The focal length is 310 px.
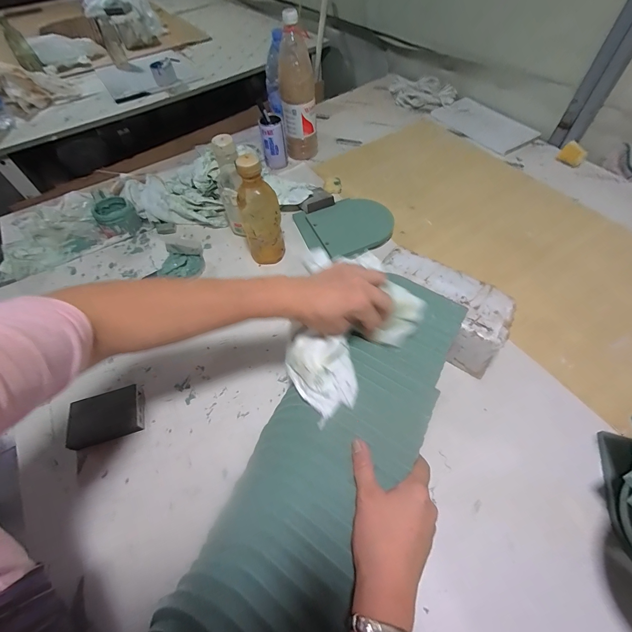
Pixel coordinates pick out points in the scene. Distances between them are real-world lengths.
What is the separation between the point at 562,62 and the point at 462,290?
840mm

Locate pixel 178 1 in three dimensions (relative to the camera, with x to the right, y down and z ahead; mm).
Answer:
(-693, -1584, 1568)

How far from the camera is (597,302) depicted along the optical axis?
587 mm

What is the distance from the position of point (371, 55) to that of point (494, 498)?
5.321 ft

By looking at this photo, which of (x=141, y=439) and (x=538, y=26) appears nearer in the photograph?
(x=141, y=439)

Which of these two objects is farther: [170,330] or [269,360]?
[269,360]

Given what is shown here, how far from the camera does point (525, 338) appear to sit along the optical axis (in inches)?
21.04

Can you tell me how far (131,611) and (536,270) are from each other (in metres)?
0.841

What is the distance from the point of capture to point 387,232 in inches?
26.66

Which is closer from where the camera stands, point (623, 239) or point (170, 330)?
point (170, 330)

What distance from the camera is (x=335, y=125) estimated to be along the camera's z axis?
100.0 centimetres

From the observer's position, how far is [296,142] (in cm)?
86.3

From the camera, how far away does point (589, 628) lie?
13.45 inches

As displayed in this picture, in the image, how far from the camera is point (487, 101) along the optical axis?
1.012 m

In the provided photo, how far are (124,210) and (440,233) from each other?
731 mm

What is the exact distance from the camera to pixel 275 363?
1.747 feet

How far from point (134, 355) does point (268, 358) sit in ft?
0.795

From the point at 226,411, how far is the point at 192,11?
6.801ft

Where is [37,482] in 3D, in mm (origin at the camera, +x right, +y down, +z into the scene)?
(-393, 235, 440)

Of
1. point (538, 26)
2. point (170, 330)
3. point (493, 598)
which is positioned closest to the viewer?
point (170, 330)

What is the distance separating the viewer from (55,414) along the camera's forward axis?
0.489m

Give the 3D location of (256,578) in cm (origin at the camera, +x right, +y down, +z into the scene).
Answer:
(-5.6, 24.7, 29.3)

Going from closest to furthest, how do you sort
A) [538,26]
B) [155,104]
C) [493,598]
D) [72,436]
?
[493,598]
[72,436]
[538,26]
[155,104]
